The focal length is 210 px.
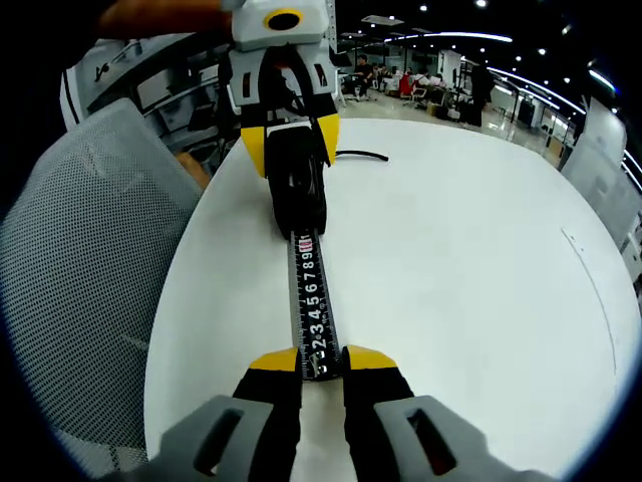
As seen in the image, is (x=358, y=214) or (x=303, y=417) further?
(x=358, y=214)

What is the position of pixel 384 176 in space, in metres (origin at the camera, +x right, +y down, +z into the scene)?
(0.081, -0.097, 0.268)

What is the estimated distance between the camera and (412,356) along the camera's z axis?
0.121m

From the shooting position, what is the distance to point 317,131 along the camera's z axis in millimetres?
169

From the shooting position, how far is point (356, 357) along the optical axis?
0.093m

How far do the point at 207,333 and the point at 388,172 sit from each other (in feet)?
0.934

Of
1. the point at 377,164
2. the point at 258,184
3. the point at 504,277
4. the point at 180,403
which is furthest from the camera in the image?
the point at 377,164

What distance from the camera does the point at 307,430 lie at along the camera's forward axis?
9.3cm

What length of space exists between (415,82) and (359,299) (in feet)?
16.828

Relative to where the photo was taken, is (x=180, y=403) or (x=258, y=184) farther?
(x=258, y=184)

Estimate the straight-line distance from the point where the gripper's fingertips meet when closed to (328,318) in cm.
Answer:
1.8

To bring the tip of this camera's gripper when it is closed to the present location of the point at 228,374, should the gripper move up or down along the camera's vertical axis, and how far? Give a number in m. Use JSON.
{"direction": "down", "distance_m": 0.025}

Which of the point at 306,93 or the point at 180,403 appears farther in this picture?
the point at 306,93

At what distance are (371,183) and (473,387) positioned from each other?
0.244 m

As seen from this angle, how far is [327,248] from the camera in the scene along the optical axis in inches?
7.35

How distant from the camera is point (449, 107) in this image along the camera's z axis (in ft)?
9.830

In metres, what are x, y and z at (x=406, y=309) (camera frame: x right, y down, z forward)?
(0.061, 0.046, 0.145)

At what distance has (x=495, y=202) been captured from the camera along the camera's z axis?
0.233 meters

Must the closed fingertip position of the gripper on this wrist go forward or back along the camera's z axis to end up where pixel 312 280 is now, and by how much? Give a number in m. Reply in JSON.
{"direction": "forward", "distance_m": 0.026}

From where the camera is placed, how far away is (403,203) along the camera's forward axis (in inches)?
8.92

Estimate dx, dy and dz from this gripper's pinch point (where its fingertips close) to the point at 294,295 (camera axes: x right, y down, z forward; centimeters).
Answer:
(-2.7, -2.6, 3.1)

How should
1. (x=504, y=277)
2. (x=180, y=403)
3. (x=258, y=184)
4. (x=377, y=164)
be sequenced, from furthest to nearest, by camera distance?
(x=377, y=164), (x=258, y=184), (x=504, y=277), (x=180, y=403)

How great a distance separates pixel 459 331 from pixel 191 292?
0.736 ft

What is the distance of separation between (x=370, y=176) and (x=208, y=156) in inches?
50.81

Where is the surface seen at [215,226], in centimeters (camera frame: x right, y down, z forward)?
(-12.3, -2.4, 21.5)

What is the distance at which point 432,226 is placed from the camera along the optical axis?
7.92 inches

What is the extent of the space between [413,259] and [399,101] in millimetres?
5238
